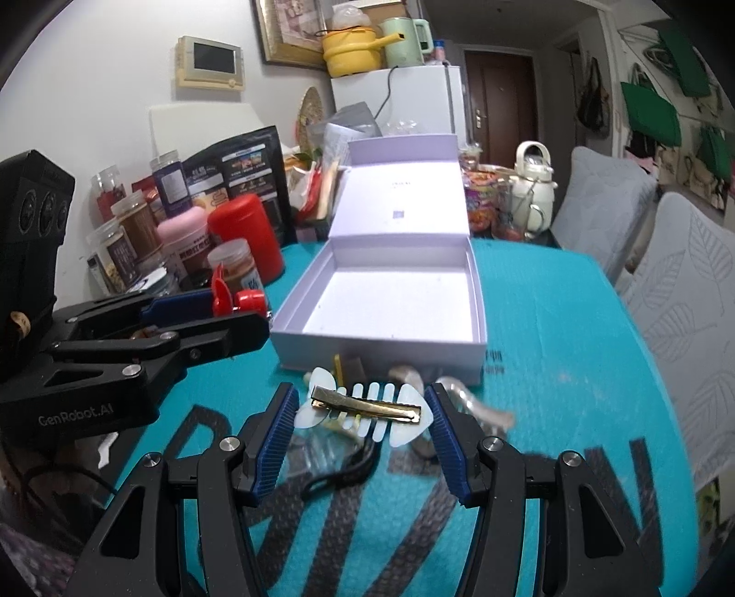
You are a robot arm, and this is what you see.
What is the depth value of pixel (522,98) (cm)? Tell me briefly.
The z-distance from the camera to pixel (522,98) is 236.8 cm.

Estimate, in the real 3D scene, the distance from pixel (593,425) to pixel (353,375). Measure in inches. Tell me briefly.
The distance separating pixel (593,425) and pixel (353,375) is roughly 9.7 in.

